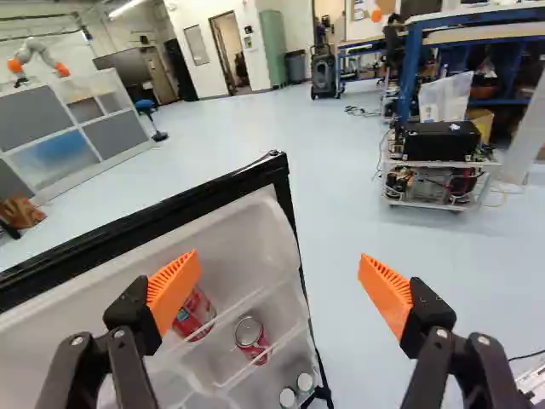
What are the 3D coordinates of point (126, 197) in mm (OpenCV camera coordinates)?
(-1715, -173, 2234)

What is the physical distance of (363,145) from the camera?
88.66 inches

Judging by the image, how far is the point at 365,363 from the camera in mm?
735

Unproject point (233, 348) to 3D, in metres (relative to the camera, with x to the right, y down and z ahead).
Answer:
(-0.093, 0.266, 0.395)

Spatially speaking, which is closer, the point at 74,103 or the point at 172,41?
the point at 74,103

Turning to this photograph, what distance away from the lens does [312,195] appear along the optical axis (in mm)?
1640

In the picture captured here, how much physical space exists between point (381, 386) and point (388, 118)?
9.783 feet

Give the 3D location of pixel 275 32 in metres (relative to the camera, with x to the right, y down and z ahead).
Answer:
(-0.179, -5.439, 6.061)

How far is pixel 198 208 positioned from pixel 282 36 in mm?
8331

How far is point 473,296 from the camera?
848 millimetres

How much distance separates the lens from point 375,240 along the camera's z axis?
1.18 m

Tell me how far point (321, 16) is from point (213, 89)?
13.995ft

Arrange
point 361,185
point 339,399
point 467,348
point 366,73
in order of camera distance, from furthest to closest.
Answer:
point 366,73 > point 361,185 > point 339,399 > point 467,348

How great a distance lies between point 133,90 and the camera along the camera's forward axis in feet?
22.95

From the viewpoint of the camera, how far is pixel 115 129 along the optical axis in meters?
3.12

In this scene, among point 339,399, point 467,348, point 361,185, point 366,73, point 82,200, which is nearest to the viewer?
point 467,348

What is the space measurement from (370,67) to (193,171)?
154.15 inches

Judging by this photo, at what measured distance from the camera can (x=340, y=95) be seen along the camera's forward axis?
436.5cm

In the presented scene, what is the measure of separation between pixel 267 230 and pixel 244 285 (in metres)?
0.11

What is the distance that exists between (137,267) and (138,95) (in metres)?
9.51

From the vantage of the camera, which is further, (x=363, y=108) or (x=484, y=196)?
(x=363, y=108)

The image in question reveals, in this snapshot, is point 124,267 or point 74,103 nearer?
point 124,267

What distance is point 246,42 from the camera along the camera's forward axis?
5.98 m
